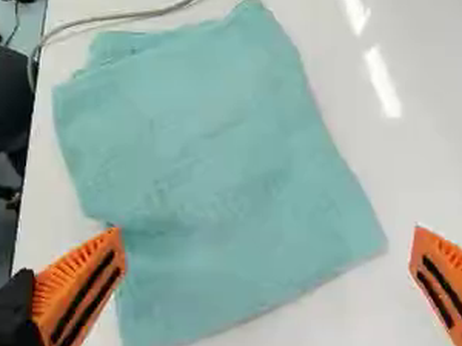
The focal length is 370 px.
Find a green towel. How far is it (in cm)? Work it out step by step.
Location: (197, 148)
Endpoints: (83, 207), (326, 132)
Apparent size = √((326 - 83)² + (207 - 132)²) = 254 px
True size ≈ 17.3 cm
Distance = focal length × true size / apparent size = 370 × 17.3 / 254 = 25.2 cm
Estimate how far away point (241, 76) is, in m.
0.281
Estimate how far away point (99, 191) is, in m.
0.245
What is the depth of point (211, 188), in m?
0.234
